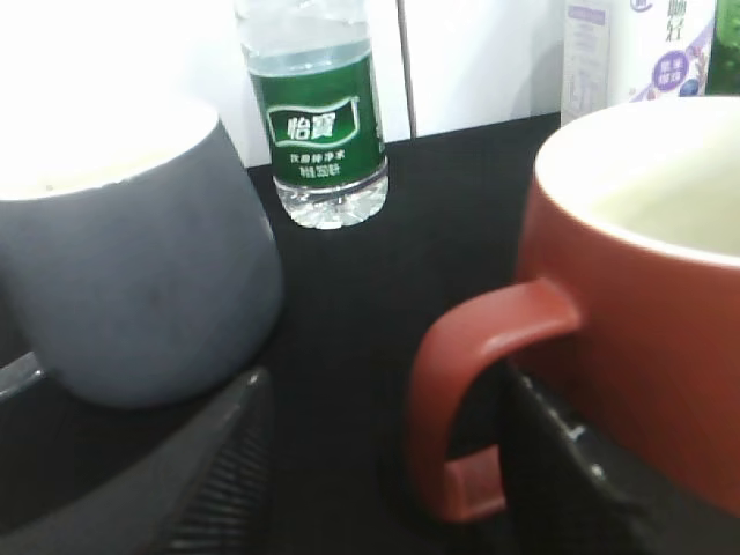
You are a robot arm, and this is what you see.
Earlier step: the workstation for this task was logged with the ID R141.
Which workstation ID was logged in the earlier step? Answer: R141
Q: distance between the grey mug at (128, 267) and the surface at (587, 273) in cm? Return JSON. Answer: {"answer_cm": 12.1}
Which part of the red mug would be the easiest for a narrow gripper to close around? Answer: Handle
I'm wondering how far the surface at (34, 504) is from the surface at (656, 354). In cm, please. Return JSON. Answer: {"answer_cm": 16.8}
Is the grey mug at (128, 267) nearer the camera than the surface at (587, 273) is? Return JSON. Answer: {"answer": false}
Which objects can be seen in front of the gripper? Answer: A grey mug, a red mug, a clear bottle with a green label, and a white and purple package are on a black surface.
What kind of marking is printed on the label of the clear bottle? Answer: White Chinese characters
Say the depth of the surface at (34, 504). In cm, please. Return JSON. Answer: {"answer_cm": 16.4}
